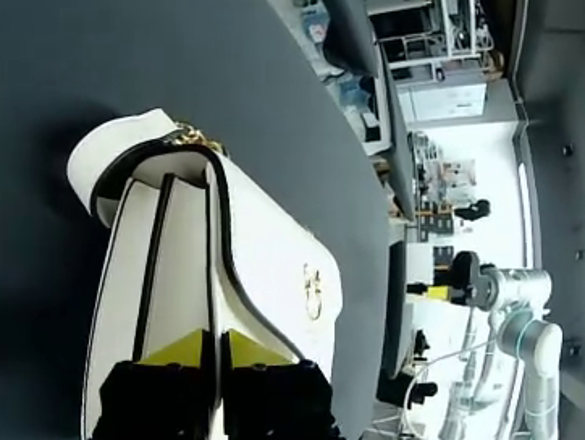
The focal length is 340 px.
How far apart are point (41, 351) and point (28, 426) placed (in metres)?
0.036

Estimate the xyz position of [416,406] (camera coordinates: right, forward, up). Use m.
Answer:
(2.022, 4.410, -2.760)

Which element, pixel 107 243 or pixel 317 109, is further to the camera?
pixel 317 109

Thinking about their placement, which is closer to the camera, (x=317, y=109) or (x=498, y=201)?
(x=317, y=109)

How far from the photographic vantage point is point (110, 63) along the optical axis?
0.141 meters

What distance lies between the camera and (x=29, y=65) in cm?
10.0

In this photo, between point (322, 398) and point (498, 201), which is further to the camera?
point (498, 201)

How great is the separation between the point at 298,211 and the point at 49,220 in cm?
26.2

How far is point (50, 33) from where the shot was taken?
107 millimetres

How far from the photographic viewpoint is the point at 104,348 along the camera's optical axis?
0.110 meters

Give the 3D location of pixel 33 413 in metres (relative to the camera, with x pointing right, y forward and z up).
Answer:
(-0.101, 0.094, -0.083)

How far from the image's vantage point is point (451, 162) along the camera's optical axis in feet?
17.840

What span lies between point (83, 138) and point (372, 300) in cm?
73.2

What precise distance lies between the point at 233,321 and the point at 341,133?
481mm

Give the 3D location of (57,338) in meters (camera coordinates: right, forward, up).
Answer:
(-0.094, 0.111, -0.051)

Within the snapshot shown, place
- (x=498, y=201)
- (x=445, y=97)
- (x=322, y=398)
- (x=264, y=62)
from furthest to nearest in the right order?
1. (x=498, y=201)
2. (x=445, y=97)
3. (x=264, y=62)
4. (x=322, y=398)

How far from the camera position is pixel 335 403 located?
50.4cm

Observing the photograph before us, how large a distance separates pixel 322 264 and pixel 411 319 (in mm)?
2325

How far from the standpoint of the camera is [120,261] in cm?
11.8

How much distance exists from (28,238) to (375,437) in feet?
18.776

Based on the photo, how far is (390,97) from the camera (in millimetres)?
1681

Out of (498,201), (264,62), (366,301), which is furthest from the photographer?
(498,201)

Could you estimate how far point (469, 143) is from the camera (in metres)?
5.159
